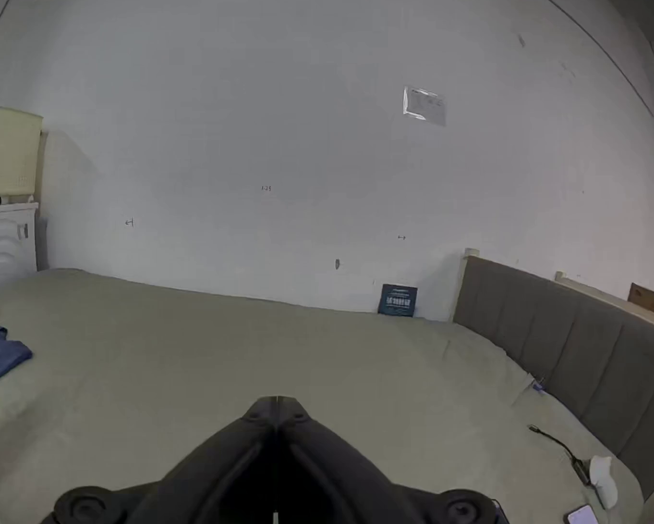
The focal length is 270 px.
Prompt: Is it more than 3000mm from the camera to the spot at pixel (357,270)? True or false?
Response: False

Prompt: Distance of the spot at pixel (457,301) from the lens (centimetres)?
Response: About 117.9cm

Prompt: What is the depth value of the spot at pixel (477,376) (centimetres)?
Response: About 64.4cm

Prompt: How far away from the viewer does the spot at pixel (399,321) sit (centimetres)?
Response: About 106.4cm

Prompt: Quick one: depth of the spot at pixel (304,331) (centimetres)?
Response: About 83.9cm

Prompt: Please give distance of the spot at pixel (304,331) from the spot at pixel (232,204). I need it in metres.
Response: About 0.616m

